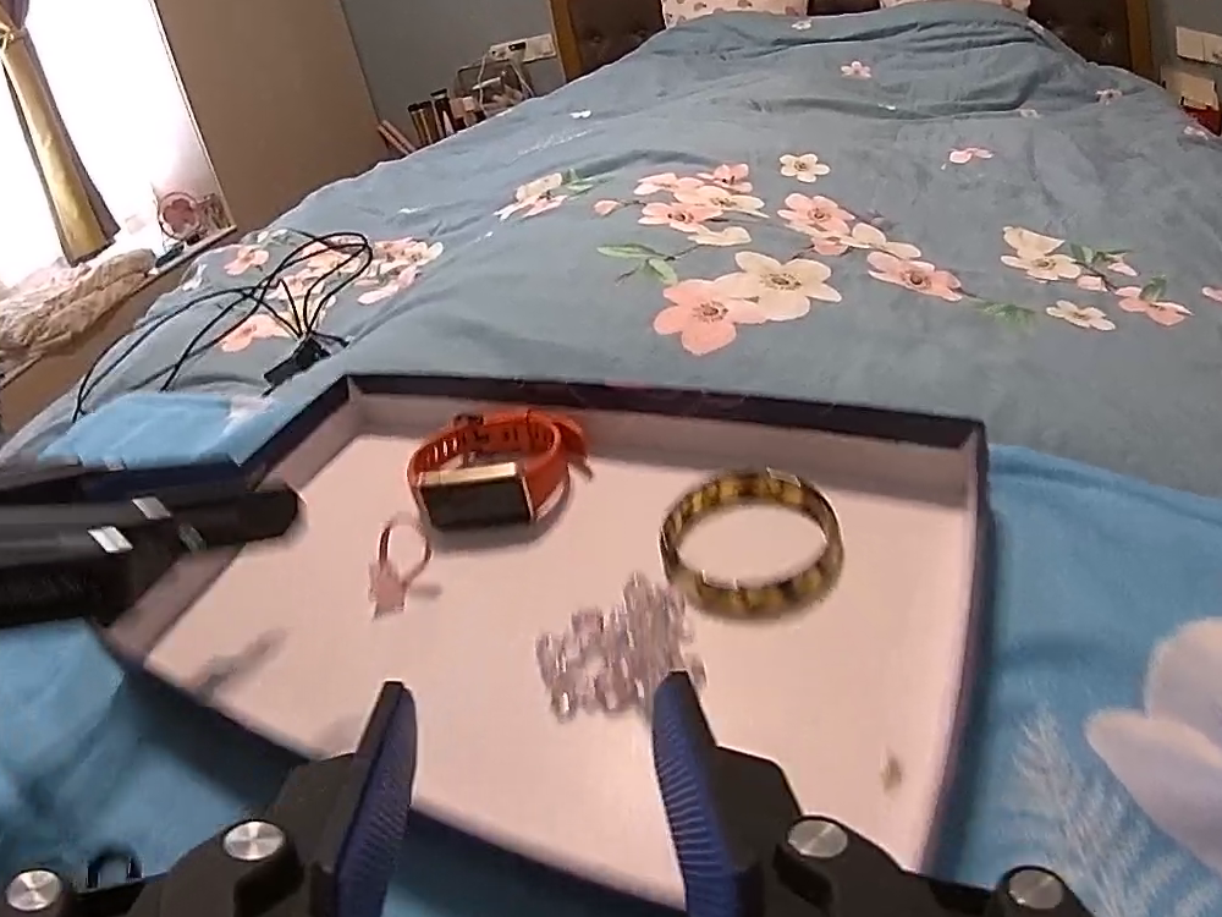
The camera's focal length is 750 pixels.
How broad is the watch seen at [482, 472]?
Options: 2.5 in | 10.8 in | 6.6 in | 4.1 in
2.5 in
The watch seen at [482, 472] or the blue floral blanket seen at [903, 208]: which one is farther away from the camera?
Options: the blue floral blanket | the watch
the blue floral blanket
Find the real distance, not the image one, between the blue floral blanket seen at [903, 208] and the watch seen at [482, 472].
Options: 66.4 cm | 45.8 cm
66.4 cm
